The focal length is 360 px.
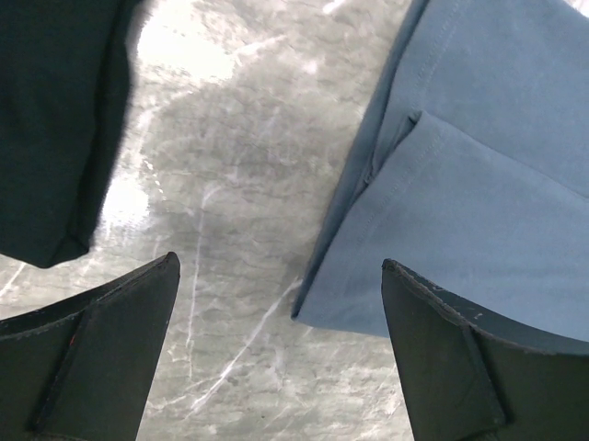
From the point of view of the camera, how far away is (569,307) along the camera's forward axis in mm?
269

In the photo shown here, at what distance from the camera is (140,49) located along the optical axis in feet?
0.538

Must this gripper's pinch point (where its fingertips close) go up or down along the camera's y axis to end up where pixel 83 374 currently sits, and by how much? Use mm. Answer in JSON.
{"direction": "down", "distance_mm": 18}

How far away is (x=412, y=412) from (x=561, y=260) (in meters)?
0.209

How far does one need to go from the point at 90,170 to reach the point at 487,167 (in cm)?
21.1

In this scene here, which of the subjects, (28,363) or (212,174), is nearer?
(28,363)

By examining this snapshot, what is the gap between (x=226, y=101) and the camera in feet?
0.586

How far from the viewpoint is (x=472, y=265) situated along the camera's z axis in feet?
0.780

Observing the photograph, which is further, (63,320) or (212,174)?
(212,174)

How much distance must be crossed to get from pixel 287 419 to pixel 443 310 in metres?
0.202

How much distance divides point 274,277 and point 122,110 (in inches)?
4.67

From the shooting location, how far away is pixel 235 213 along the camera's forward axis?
19.8 cm

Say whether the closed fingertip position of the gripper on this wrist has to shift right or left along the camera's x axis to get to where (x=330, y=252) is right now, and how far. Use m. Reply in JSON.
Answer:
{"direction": "right", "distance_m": 0.027}

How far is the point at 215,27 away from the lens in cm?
16.7

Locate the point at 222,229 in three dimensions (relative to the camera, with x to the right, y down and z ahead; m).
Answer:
(-0.039, 0.003, 0.199)

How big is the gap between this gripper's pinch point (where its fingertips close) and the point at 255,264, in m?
0.062

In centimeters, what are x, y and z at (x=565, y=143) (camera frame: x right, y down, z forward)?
(17.0, -4.9, 22.2)

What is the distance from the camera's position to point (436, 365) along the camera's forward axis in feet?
0.299

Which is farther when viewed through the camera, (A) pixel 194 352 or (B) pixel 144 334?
(A) pixel 194 352

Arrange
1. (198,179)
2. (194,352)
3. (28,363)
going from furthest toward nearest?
1. (194,352)
2. (198,179)
3. (28,363)

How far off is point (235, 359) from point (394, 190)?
14.2 cm

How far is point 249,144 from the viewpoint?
188 mm

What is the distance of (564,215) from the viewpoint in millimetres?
236

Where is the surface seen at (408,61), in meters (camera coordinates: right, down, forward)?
(0.059, -0.083, 0.183)

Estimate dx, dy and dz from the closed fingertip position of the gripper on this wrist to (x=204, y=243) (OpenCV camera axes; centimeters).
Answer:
(-4.3, -0.7, 5.0)

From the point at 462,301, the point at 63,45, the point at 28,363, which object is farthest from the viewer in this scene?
the point at 63,45

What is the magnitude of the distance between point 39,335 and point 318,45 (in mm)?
168
